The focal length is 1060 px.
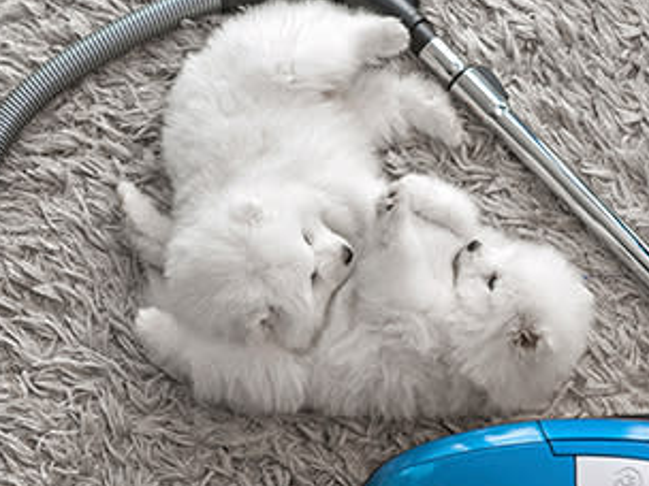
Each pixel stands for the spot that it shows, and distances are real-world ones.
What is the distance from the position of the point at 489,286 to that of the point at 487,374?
0.11m

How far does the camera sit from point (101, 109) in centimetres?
161

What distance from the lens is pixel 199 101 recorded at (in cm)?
144

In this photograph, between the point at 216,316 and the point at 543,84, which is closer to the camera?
the point at 216,316

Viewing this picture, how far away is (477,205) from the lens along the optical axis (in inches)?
60.4

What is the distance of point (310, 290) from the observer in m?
1.30

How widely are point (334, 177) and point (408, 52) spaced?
303mm

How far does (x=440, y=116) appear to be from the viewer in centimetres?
154

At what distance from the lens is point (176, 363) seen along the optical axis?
144 centimetres

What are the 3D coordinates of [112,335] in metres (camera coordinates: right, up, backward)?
(-0.30, -0.13, -1.54)

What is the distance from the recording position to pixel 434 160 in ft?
5.17

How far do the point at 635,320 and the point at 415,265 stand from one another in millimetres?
398

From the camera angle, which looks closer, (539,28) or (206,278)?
(206,278)

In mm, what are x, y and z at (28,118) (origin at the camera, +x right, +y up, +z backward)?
(-424, 178, -1566)

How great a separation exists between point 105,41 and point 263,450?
0.63m

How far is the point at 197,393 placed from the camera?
144 centimetres

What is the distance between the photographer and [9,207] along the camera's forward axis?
1592mm

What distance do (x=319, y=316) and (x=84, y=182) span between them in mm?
462

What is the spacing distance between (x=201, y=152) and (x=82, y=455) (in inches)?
18.4

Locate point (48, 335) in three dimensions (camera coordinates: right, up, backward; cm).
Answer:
(-40, -13, -155)

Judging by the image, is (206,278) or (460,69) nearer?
(206,278)
